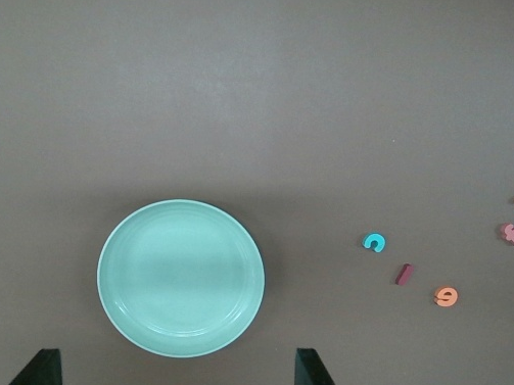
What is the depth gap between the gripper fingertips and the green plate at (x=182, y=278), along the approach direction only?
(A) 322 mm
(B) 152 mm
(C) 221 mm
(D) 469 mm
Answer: A
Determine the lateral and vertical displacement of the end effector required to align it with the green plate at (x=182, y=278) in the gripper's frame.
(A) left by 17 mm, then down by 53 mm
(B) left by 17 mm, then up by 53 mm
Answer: A
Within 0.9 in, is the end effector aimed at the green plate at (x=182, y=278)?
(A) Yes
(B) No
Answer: B
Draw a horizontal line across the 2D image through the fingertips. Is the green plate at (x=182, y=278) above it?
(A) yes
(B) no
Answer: A
